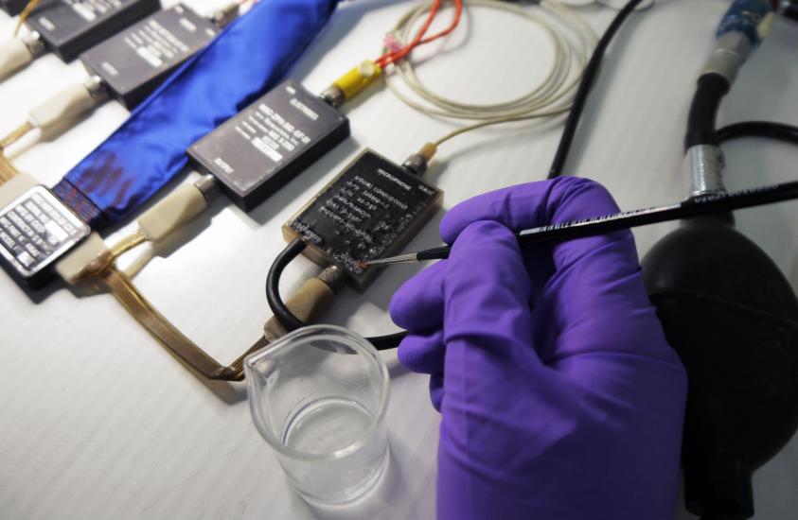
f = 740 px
Prompt: The black connector housing seen at <364, 216>: how long?
1: 0.02 m
2: 0.05 m
3: 0.01 m
Response: 2

Prompt: Do you know how wide the clear glass beaker seen at <322, 410> is?
1: 0.02 m
2: 0.04 m
Response: 2

Prompt: Which has the larger distance to the camera, the white connector seen at <67, 107> or the clear glass beaker seen at <322, 410>?
1: the white connector
2: the clear glass beaker
Response: 1

Prompt: Which of the white connector seen at <67, 107> and the black rectangular connector block seen at <270, 143> is the physically bigger object?
1: the white connector
2: the black rectangular connector block
Response: 2

Prompt: width of the black rectangular connector block seen at <270, 143>?
1: 0.02 m
2: 0.03 m
3: 0.05 m
Response: 2

Prompt: In this image, is the black connector housing seen at <364, 216> narrower than 0.05 m?
1: Yes
2: No
Response: 1

Prompt: Report the point-to-point distance between the black connector housing seen at <364, 216> and the white plastic sleeve seen at <172, 213>.
1: 0.04 m
2: 0.03 m
3: 0.07 m
4: 0.02 m
Response: 3

